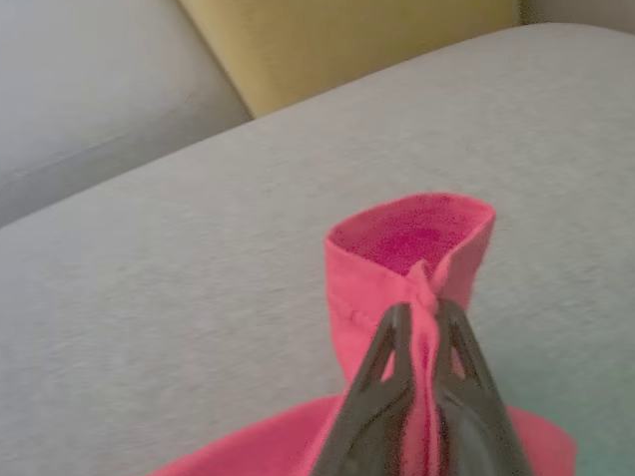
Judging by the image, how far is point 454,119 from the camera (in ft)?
0.957

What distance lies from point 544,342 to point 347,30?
39.1 centimetres

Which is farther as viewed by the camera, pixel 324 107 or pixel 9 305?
pixel 324 107

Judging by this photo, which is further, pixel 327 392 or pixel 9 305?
pixel 9 305

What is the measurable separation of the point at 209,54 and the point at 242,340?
0.517 metres

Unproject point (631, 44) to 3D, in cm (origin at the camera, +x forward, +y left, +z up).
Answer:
(31.5, -21.5, 13.6)

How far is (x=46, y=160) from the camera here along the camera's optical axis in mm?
523

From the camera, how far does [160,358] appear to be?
21.0cm

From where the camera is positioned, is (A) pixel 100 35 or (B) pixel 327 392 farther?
(A) pixel 100 35

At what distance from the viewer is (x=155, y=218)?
293 mm

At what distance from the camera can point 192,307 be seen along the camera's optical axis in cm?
22.6

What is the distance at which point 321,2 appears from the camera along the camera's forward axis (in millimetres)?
460

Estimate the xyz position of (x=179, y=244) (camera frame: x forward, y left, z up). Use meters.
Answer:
(0.265, 0.067, -0.004)

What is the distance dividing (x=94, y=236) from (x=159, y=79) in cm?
32.6

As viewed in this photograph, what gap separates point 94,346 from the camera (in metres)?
0.227

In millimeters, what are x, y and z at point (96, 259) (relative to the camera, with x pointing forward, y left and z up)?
(275, 110, -12)

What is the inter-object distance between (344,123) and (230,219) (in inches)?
4.03

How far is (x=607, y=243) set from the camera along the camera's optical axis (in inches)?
7.49

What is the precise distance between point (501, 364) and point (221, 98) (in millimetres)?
489

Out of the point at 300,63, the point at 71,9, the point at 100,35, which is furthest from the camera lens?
the point at 71,9

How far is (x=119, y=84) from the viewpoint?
564mm

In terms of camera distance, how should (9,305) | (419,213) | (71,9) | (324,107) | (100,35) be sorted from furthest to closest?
(71,9), (100,35), (324,107), (9,305), (419,213)
